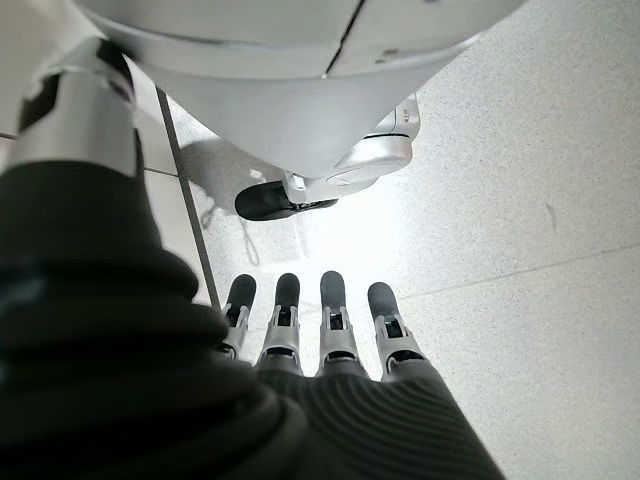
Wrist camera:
How far are the spot at pixel column 554, row 407 and the spot at pixel column 210, row 193 from each other?
A: 30.4 in
B: 13.7 in
C: 45.3 in
D: 20.4 in
=> A
How far are the spot at pixel column 493, row 411 and the pale tiled floor near column 521, row 201 from each other?
A: 73.3 in
B: 44.1 in
C: 15.9 in
D: 26.5 in
=> C
How far are the spot at pixel column 572, row 321 and the spot at pixel column 509, row 447 from each other?
A: 5.0 in
B: 10.6 in
=> B
How far are the spot at pixel column 538, row 183 and the spot at pixel column 238, row 229 from each other?
A: 11.1 in
B: 22.4 in
C: 5.5 in
D: 2.7 in
=> B
What's the camera depth reading for the pale tiled floor near column 521, row 201?
A: 23.8 in
B: 37.0 in
=> A
